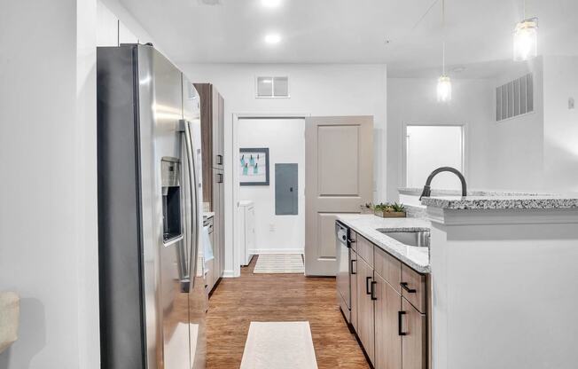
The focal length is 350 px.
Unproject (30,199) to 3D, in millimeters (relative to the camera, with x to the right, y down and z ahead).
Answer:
(-950, 54, 1282)

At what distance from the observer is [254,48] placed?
4.20 meters

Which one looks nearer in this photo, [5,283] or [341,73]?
[5,283]

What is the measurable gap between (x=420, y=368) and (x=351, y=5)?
292cm

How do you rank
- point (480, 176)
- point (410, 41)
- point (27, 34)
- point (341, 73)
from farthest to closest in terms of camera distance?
point (480, 176) → point (341, 73) → point (410, 41) → point (27, 34)

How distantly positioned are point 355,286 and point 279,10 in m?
2.53

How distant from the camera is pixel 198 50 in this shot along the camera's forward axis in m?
4.27

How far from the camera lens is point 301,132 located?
618cm

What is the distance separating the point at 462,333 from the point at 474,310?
9cm

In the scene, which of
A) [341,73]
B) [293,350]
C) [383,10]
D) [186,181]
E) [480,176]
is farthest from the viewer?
[480,176]

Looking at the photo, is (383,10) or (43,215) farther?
(383,10)

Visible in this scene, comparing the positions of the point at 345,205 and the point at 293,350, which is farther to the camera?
the point at 345,205

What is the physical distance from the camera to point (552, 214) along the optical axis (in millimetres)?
1286

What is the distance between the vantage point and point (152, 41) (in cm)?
398

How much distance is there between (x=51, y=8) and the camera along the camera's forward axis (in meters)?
1.26

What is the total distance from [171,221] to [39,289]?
59 centimetres

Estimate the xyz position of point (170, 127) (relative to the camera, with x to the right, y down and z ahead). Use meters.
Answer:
(-0.55, -0.27, 1.62)

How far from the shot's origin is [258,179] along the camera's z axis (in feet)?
20.3

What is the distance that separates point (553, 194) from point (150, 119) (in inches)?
67.5

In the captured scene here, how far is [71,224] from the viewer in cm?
130

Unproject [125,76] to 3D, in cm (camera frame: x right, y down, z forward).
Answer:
(-68, -44, 144)

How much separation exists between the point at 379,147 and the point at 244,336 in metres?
3.10

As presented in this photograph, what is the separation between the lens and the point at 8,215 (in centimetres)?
127
